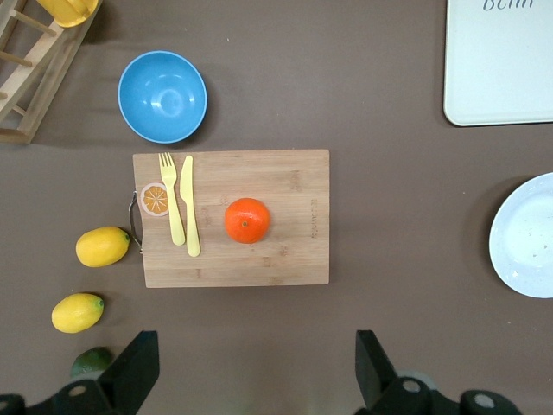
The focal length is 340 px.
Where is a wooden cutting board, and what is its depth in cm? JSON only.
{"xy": [289, 181], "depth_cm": 56.5}
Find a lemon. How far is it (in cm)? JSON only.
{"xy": [79, 310], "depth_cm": 55.8}
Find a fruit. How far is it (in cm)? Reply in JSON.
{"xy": [102, 245], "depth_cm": 54.0}
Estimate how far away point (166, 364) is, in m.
0.637
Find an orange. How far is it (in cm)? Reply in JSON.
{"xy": [154, 203], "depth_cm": 56.8}
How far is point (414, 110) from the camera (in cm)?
55.8
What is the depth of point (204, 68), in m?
0.546
